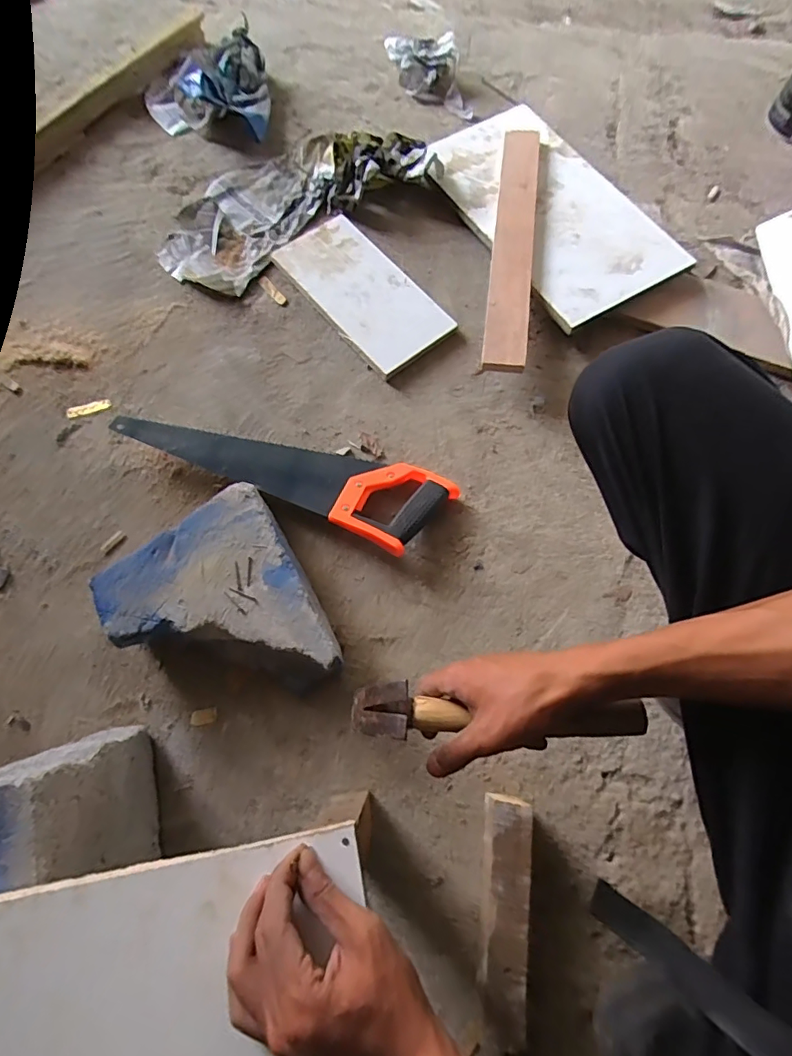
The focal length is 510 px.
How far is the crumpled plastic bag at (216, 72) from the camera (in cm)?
83.9
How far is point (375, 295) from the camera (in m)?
0.73
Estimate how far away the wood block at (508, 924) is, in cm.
50.0
